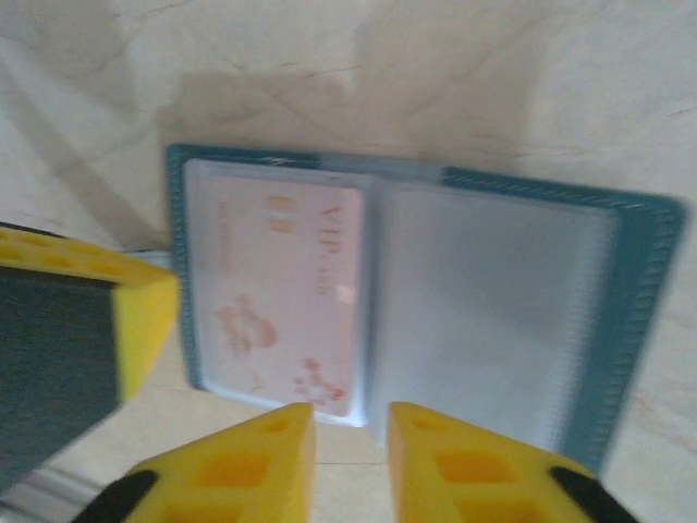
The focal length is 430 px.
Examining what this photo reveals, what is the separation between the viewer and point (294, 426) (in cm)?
7.7

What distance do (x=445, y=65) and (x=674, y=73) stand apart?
0.190ft

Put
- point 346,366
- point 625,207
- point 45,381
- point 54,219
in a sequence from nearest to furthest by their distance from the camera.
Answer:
point 45,381
point 625,207
point 346,366
point 54,219

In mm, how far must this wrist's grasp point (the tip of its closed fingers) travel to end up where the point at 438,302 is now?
58

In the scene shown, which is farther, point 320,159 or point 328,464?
point 328,464

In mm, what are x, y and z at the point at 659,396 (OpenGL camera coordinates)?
(102, -43, -136)

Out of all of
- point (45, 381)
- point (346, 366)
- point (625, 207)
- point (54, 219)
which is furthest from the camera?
point (54, 219)

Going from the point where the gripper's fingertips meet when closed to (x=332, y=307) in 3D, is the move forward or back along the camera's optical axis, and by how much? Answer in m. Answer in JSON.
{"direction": "forward", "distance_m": 0.050}

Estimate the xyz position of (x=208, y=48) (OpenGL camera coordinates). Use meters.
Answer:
(-0.045, 0.071, -0.140)

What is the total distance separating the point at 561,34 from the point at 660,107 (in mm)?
32

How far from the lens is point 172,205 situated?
0.162 meters

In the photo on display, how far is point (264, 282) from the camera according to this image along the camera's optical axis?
14.8 centimetres

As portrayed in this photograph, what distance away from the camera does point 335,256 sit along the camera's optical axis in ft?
0.448

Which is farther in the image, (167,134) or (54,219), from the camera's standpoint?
(54,219)

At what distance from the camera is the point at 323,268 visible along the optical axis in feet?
0.456

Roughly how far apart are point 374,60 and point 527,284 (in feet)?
0.272

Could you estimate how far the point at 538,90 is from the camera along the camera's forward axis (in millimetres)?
118

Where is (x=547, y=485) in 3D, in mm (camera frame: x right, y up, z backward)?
(28, -30, -58)

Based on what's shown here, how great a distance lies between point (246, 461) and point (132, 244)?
0.436 feet

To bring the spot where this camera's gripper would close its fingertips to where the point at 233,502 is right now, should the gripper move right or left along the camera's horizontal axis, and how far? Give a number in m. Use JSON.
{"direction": "left", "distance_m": 0.016}

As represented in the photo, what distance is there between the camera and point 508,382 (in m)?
0.143

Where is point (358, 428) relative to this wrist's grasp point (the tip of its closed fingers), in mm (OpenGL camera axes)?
(5, -32, -80)

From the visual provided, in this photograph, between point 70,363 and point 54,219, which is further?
point 54,219

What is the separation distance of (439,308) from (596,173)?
2.37 inches

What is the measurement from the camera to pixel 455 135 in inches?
5.05

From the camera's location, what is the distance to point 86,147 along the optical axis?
0.166 metres

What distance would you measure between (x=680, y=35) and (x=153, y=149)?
0.539ft
